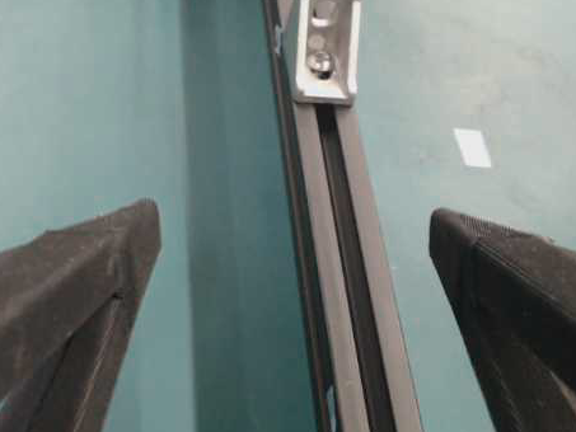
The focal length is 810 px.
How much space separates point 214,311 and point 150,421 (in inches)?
1.46

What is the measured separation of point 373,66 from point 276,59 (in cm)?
6.3

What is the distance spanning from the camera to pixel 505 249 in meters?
0.131

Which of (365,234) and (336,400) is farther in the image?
(365,234)

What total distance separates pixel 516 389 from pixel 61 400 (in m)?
0.073

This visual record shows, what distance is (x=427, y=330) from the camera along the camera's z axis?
24.4 cm

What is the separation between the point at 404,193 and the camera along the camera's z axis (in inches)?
10.88

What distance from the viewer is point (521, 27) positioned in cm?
35.2

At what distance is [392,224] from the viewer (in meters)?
0.267

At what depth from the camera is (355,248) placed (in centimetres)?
21.5

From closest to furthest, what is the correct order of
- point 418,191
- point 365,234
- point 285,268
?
point 365,234 → point 285,268 → point 418,191

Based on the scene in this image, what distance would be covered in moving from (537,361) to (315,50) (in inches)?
5.53

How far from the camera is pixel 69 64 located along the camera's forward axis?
278 mm

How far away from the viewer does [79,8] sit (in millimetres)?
296

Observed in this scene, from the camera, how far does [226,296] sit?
0.774ft

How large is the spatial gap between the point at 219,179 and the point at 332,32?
0.059 m

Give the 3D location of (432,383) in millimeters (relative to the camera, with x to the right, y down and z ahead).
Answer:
(42, 48, 234)

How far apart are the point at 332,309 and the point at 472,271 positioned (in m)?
0.060

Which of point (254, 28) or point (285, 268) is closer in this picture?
point (285, 268)

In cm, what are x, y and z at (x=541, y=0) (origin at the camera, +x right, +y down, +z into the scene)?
(11.6, -9.9, 36.8)

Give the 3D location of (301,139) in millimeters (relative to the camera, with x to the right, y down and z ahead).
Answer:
(4, -22, 230)

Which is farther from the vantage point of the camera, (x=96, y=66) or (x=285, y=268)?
(x=96, y=66)

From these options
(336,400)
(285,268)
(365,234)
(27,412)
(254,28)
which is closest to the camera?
(27,412)
